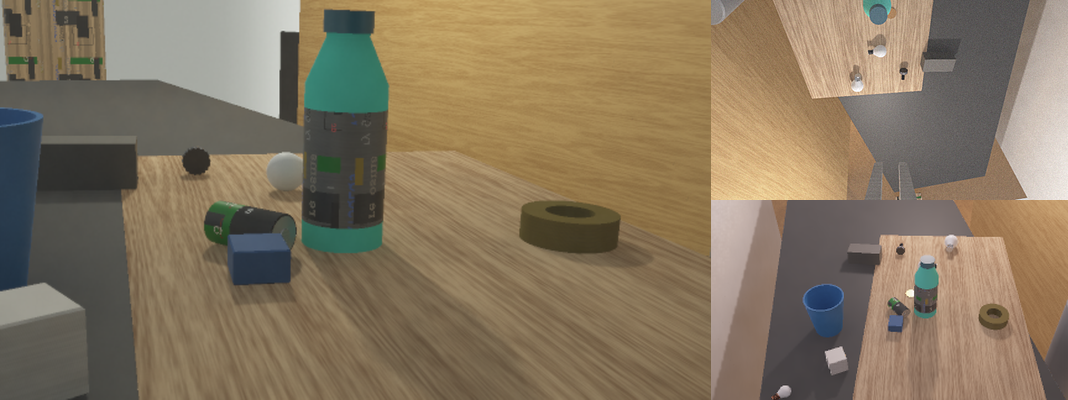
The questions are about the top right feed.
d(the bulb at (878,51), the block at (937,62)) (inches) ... 6.2
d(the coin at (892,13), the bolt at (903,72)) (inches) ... 6.4
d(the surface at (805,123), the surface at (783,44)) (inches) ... 15.6
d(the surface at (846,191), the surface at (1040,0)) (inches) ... 53.9
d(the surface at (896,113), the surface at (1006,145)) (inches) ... 33.5
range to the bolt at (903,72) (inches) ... 22.9
